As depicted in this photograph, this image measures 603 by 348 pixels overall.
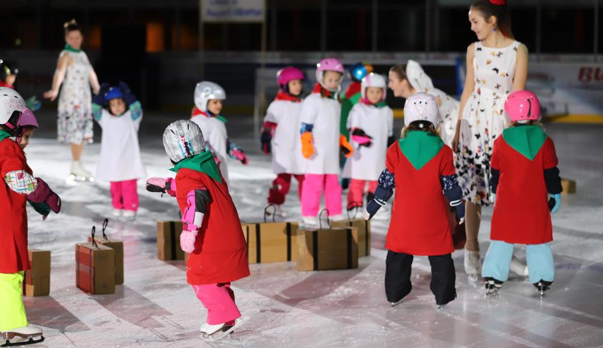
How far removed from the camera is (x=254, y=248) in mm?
13867

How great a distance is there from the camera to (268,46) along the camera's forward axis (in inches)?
1990

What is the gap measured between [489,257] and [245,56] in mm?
38172

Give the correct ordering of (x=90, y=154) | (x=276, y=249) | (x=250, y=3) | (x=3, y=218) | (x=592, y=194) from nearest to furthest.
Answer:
(x=3, y=218)
(x=276, y=249)
(x=592, y=194)
(x=90, y=154)
(x=250, y=3)

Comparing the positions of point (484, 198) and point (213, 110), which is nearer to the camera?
point (484, 198)

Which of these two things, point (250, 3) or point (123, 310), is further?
point (250, 3)

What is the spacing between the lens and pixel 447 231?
11003 millimetres

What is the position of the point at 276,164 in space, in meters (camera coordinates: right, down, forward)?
(-0.25, -0.10, 17.68)

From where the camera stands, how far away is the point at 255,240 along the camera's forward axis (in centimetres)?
1384

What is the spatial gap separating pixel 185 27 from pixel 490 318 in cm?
4169

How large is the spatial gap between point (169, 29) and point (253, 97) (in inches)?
209

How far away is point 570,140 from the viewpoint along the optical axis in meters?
33.8

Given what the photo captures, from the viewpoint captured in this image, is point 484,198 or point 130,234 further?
point 130,234

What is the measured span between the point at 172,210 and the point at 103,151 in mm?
1232

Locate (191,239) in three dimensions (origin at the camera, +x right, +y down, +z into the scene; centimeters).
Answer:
(-56, 33, 929)

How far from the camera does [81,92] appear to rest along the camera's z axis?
2301 cm

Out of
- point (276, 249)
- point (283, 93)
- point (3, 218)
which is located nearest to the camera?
point (3, 218)

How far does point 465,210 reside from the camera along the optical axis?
11900 millimetres

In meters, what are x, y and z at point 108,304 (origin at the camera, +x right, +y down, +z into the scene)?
(-1.21, 0.82, 11.48)

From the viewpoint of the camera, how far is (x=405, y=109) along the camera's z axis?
1113cm

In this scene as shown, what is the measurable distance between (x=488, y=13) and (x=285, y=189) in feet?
20.0

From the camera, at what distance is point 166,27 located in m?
51.9

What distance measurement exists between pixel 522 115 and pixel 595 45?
35730mm
